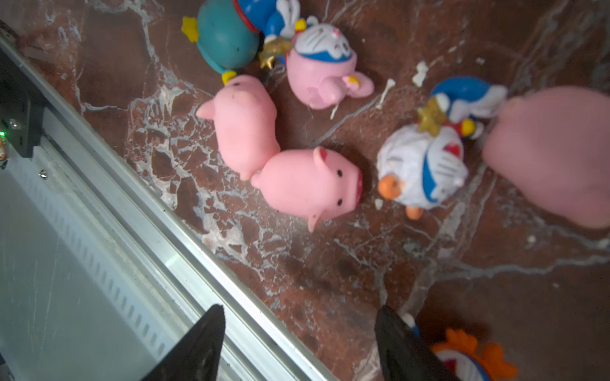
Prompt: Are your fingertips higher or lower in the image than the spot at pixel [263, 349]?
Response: Higher.

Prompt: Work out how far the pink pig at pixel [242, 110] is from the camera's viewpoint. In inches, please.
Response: About 3.9 in.

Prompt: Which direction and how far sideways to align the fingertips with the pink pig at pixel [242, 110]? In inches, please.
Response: Left 0.9 in.

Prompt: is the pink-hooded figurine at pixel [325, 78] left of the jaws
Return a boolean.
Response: False

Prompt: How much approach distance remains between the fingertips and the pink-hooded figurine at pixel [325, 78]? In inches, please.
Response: About 1.2 in.

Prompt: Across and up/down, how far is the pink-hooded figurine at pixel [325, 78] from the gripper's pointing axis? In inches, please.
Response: Right 0.5 in, up 3.4 in.

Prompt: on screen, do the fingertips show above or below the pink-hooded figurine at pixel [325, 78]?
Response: Below.

